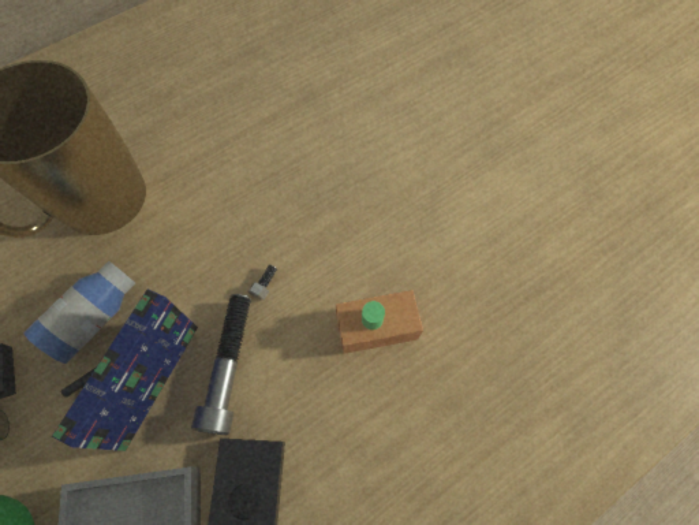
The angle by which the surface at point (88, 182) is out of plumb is 1 degree.
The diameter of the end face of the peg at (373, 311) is 0.018 m.
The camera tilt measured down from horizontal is 67 degrees.
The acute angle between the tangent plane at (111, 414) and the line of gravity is 0 degrees.
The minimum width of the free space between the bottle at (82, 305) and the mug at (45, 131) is 0.042 m.
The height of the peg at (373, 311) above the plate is 0.022 m.
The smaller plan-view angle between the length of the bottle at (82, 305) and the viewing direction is 36 degrees.
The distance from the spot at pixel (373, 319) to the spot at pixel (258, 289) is 0.115 m.
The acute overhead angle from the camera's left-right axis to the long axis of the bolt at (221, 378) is 82 degrees.
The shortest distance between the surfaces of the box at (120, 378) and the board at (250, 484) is 0.070 m.
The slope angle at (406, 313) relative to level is 0 degrees.
